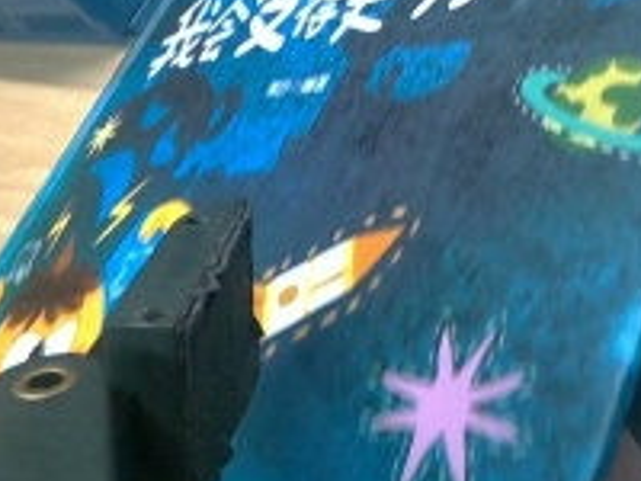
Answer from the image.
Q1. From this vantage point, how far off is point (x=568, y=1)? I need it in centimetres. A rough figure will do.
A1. Depth: 11 centimetres.

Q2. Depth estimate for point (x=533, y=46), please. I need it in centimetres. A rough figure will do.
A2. The camera is 11 centimetres from point (x=533, y=46).

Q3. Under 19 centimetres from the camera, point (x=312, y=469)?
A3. yes

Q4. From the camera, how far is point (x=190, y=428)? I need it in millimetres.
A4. 73 millimetres from the camera.

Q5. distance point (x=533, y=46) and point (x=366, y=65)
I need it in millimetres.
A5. Best guess: 53 millimetres.

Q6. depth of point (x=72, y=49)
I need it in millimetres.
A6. Maybe 311 millimetres.

